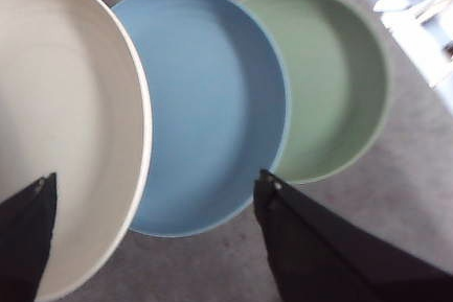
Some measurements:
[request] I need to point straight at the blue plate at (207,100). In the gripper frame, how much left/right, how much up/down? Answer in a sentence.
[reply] To line the gripper up with the blue plate at (207,100) in its own frame, it should move 1.6 in to the right and 2.7 in down.
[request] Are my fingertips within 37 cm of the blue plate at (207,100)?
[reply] yes
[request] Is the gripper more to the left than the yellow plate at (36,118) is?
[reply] no
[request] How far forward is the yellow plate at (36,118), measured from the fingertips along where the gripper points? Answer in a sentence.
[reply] The gripper's remaining advance to be level with the yellow plate at (36,118) is 7.0 in.
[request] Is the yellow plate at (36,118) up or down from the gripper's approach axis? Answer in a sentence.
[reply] To aim directly at the yellow plate at (36,118), the end effector must shift, in its own frame, down.
